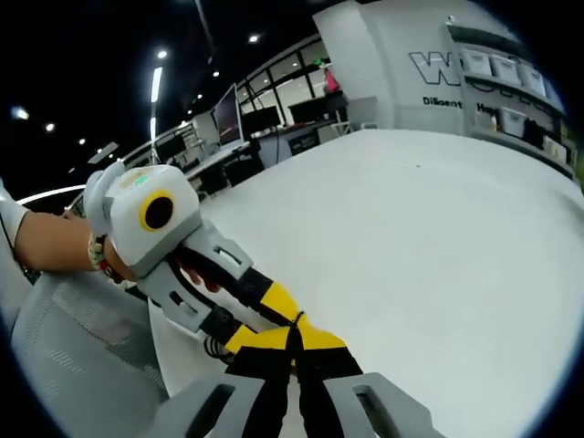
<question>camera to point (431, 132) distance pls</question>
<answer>Around 67.0cm</answer>
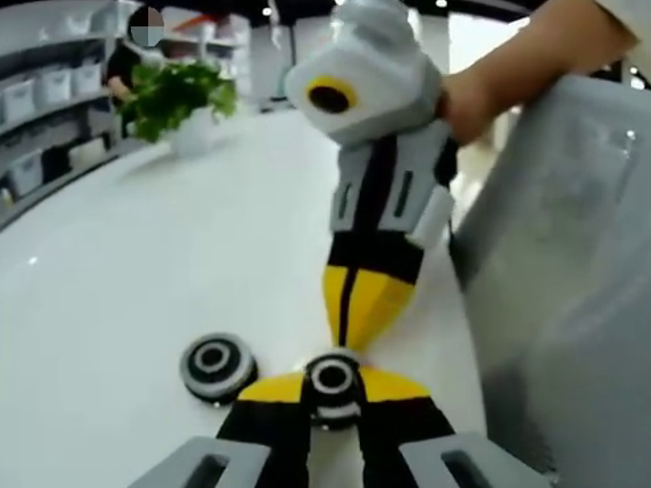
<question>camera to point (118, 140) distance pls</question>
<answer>Around 169.1cm</answer>
